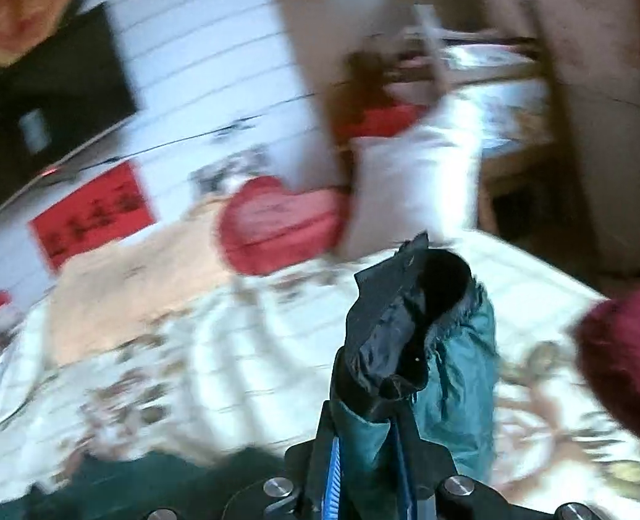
1. Camera-to-point at x=327, y=20 range in centimeters?
~110.2 cm
2. i need the depth for the point at x=471, y=84
Give it in centimeters.
~76.5 cm
3. What's the camera depth reading for the point at x=523, y=171 in centimeters?
~85.6 cm
4. Which is farther away in this picture, the point at x=535, y=370 or the point at x=620, y=170?
the point at x=620, y=170
